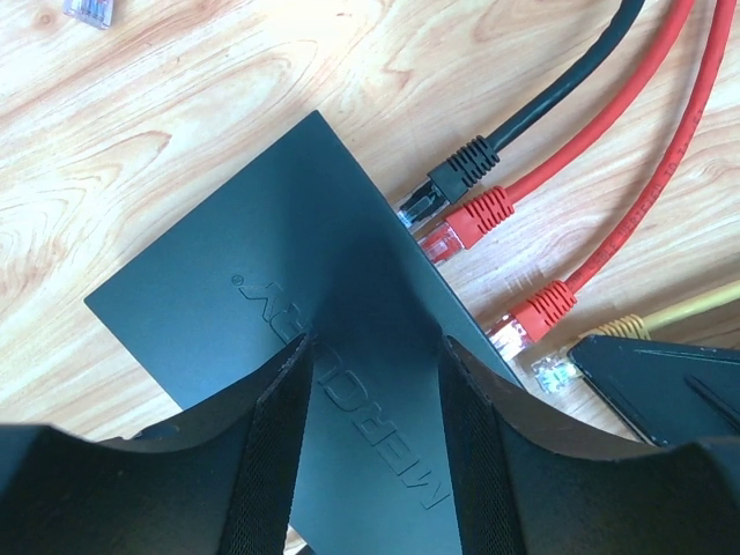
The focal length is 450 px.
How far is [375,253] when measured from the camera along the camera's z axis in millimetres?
146

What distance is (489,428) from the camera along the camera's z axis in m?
0.08

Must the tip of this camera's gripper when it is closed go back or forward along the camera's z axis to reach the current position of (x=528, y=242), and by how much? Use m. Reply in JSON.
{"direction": "forward", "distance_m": 0.022}

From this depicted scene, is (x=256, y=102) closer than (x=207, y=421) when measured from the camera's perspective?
No

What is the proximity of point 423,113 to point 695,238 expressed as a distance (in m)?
0.12

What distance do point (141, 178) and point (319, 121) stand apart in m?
0.07

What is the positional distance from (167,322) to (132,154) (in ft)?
0.21

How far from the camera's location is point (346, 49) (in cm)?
15.6

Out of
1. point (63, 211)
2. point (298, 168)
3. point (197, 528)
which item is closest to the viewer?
point (197, 528)

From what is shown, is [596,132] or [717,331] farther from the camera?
[717,331]

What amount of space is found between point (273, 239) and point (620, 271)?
0.13m

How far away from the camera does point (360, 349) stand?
0.500ft

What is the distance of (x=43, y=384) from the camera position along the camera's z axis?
0.18 meters

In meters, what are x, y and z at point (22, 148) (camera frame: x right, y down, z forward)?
(-0.128, -0.048, 0.161)

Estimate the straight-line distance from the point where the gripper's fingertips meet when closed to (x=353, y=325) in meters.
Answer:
0.009

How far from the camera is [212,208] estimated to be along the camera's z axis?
14.2cm

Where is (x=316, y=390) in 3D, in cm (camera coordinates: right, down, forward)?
(-2.1, 3.8, 15.5)

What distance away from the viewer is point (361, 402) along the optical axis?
15.6 cm

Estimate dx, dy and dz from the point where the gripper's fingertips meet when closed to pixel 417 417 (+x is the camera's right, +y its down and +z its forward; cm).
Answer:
(1.5, 2.8, 0.9)

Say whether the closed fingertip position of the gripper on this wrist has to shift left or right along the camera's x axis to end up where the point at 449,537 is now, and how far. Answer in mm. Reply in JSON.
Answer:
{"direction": "right", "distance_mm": 28}

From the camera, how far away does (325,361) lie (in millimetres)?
153

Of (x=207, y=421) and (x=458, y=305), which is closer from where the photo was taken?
(x=207, y=421)

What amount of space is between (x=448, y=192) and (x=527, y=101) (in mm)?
48

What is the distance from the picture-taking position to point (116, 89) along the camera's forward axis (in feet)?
0.52

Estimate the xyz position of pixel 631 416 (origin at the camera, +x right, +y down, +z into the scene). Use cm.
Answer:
(8.6, 4.6, 15.1)

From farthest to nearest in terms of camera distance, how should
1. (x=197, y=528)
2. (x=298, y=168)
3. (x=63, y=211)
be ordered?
(x=63, y=211) → (x=298, y=168) → (x=197, y=528)

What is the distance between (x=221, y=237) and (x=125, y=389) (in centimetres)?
8.5
